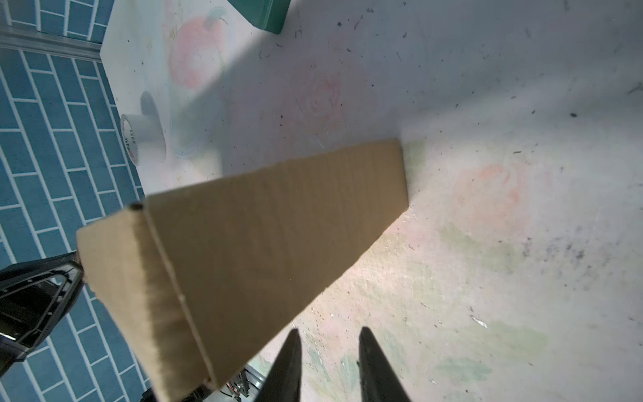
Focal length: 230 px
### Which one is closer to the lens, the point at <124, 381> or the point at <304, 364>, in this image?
point at <304, 364>

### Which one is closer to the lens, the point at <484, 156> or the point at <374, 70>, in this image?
point at <484, 156>

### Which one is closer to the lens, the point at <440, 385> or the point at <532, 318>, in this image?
point at <532, 318>

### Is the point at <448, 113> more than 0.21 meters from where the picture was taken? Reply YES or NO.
NO

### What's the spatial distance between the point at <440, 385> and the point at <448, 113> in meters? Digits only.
0.214

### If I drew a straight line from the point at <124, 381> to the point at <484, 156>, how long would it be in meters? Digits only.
0.977

